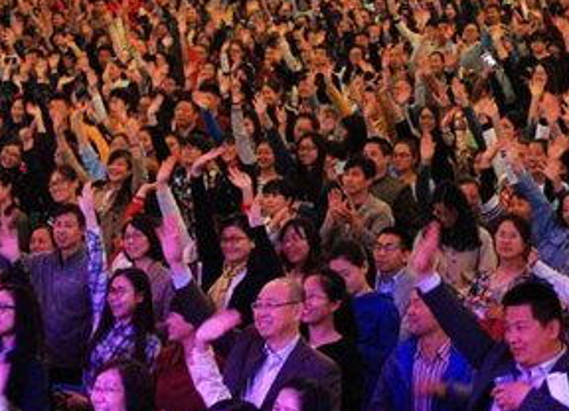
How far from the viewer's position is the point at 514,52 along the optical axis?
39.5 ft

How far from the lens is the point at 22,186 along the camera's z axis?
8.95 meters

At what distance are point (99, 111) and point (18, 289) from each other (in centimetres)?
550

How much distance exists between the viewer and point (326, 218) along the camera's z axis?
7515 millimetres

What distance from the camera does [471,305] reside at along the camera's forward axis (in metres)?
6.01

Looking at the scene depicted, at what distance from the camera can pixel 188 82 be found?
12497 millimetres

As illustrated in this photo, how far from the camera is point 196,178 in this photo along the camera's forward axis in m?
7.25

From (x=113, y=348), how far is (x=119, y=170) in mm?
2249

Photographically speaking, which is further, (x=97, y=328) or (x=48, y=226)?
(x=48, y=226)

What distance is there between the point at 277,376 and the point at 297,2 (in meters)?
12.3

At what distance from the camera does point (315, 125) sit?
29.9 ft

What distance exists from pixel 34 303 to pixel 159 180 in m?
1.44

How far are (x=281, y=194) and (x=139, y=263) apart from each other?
869 millimetres

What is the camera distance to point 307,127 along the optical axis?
352 inches

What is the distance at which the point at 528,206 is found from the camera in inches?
274

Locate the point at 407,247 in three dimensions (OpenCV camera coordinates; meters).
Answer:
(0.48, 0.17, 6.54)

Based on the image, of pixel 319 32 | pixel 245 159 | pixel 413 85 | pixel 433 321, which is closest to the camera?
pixel 433 321

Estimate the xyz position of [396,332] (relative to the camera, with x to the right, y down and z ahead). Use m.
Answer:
(0.39, 0.45, 5.89)

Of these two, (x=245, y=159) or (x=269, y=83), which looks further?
(x=269, y=83)

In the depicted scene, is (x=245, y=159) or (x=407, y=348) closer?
(x=407, y=348)

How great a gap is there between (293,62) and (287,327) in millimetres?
7801

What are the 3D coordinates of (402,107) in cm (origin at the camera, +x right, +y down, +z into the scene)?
(71, -59, 1005)

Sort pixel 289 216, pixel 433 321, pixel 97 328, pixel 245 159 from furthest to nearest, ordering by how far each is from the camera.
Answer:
pixel 245 159 → pixel 289 216 → pixel 97 328 → pixel 433 321
